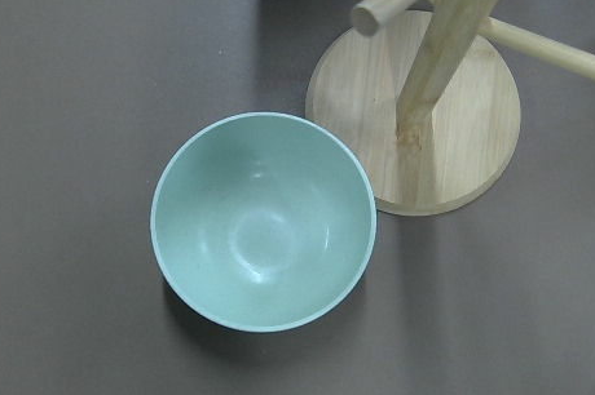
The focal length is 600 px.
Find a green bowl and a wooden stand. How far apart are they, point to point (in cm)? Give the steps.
Green bowl: at (263, 223), depth ≈ 40.4 cm
Wooden stand: at (414, 106), depth ≈ 38.4 cm
Offset across the image ≈ 12.4 cm
Depth offset = 40.4 - 38.4 = 2.0 cm
Distance = √(offset across the image² + depth offset²) = √(12.4² + 2.0²) = 12.6 cm
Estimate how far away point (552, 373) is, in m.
0.392
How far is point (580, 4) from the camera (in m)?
0.445
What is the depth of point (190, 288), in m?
0.358
